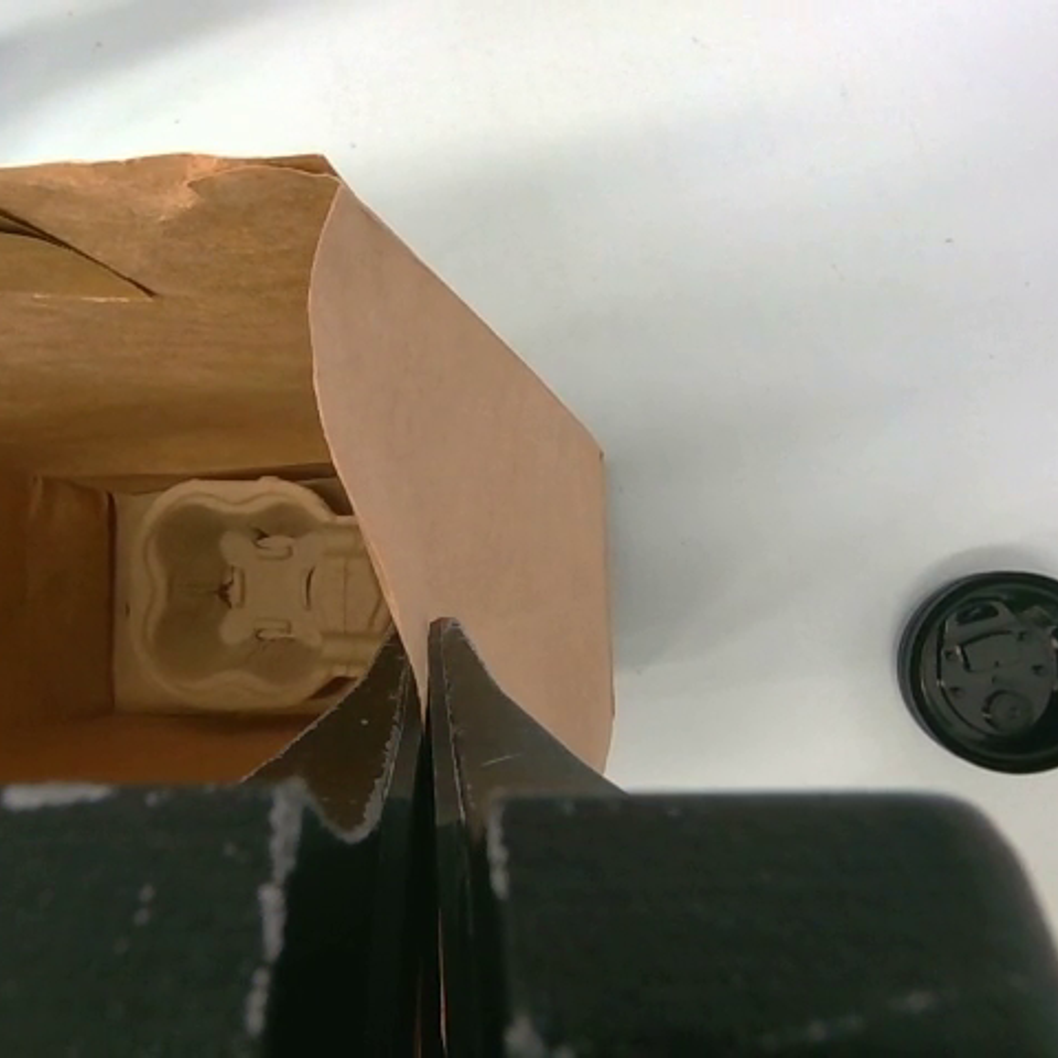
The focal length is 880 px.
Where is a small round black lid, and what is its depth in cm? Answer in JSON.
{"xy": [1010, 668], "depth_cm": 39.9}
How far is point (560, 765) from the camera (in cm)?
8.5
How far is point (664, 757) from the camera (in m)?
0.424
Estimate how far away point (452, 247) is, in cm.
45.4
